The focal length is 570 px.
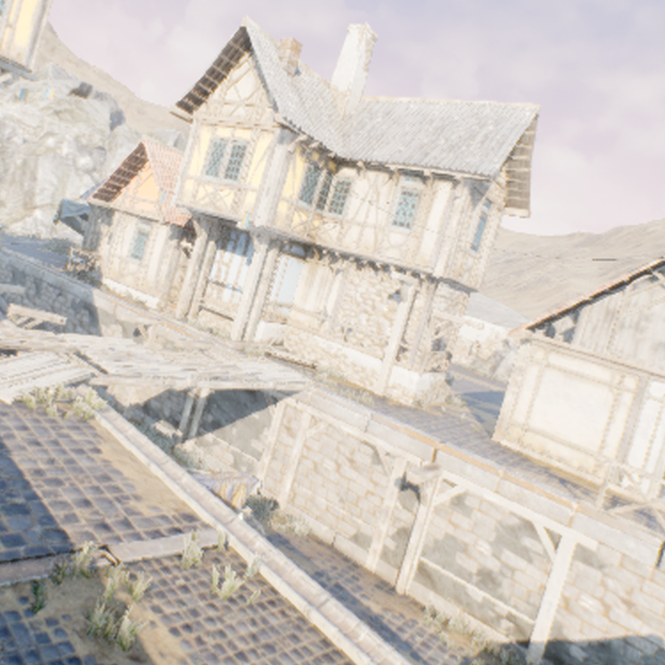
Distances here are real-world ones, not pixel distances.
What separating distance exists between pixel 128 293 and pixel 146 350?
32.7ft

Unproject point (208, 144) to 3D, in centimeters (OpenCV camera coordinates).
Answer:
(-416, -629, 1796)

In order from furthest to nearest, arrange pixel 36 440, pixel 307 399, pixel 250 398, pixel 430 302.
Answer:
pixel 430 302, pixel 250 398, pixel 307 399, pixel 36 440

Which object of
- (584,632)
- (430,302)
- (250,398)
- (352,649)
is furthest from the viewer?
(430,302)

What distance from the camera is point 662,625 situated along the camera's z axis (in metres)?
11.7

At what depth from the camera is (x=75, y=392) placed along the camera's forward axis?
894cm

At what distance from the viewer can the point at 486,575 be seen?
13198mm

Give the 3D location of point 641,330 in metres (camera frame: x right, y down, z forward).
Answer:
(7.44, -0.17, 15.10)

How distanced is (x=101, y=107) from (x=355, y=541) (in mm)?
55298

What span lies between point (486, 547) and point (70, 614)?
10.4 meters

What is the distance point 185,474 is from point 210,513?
0.98 m

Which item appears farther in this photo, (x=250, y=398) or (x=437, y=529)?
(x=250, y=398)

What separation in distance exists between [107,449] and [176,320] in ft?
37.4

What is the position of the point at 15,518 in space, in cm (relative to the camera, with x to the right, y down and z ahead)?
(-311, 180, 543)

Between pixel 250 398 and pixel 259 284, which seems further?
pixel 259 284

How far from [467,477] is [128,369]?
25.2 ft

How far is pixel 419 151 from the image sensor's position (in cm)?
1786

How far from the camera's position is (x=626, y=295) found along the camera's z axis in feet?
50.0

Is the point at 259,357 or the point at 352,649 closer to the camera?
the point at 352,649

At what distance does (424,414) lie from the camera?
1741cm

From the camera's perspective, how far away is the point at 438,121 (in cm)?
1875

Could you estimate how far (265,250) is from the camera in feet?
59.5

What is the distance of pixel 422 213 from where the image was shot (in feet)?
57.6
